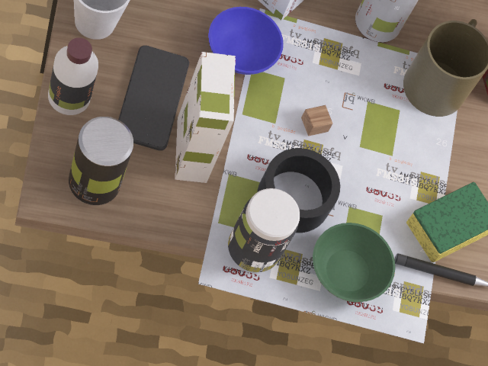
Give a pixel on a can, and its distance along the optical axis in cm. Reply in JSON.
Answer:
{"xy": [100, 160], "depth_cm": 176.9}

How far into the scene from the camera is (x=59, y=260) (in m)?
2.702

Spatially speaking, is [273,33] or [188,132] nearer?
[188,132]

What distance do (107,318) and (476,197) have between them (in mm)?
930

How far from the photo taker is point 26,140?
2789 millimetres

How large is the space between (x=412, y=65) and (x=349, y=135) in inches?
5.10

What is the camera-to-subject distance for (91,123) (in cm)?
178.7

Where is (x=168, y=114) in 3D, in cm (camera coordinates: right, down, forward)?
(-9.8, -8.9, 194.4)

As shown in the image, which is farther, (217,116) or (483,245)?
(483,245)

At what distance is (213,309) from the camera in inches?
107.24

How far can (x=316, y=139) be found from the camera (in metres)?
1.984

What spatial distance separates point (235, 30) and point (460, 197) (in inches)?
14.86

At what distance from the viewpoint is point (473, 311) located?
2832mm

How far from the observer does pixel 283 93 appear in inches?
78.87

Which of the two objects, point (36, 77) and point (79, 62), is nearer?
point (79, 62)

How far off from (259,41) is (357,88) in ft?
0.486

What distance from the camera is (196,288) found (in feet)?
8.969

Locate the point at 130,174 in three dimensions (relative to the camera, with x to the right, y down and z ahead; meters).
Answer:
(-0.144, -0.010, 1.905)
